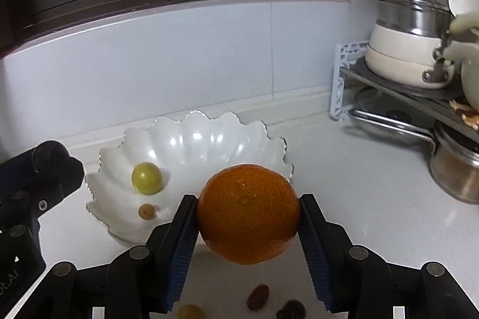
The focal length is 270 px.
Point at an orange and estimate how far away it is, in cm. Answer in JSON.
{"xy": [247, 205], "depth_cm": 10.1}
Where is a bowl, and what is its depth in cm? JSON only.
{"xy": [191, 150], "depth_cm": 45.5}
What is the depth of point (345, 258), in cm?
7.2
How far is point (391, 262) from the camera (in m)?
0.266
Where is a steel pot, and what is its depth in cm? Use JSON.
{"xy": [467, 171], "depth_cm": 30.0}
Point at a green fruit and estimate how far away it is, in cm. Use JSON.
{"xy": [147, 179], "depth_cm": 36.7}
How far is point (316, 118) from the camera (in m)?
0.578
